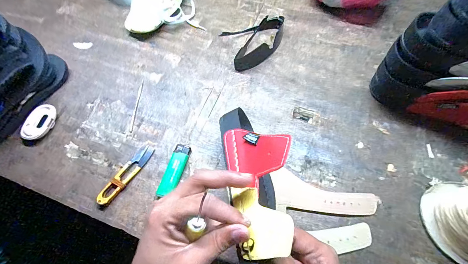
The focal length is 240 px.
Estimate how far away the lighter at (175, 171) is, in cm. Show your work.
Endpoints: (180, 144), (156, 199)
Real span ≈ 8.8 cm
Span in the image = √((180 − 156)² + (199 − 144)²) = 60 px
Distance from the camera = focal length × real span ÷ span in the image = 240 × 8.8 ÷ 60 = 35.2 cm
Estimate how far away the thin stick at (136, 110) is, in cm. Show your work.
Endpoints: (142, 80), (130, 133)
Real span ≈ 9.4 cm
Span in the image = √((142 − 130)² + (133 − 80)²) = 54 px
Distance from the camera = focal length × real span ÷ span in the image = 240 × 9.4 ÷ 54 = 41.8 cm
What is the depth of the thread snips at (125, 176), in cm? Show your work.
Endpoints: (151, 146), (98, 205)
Real span ≈ 11.6 cm
Span in the image = √((151 − 98)² + (205 − 146)²) = 79 px
Distance from the camera = focal length × real span ÷ span in the image = 240 × 11.6 ÷ 79 = 35.2 cm
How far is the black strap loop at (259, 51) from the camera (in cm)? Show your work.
Endpoints: (225, 35), (280, 15)
Real span ≈ 11.2 cm
Span in the image = √((280 − 225)² + (35 − 15)²) = 59 px
Distance from the camera = focal length × real span ÷ span in the image = 240 × 11.2 ÷ 59 = 45.6 cm
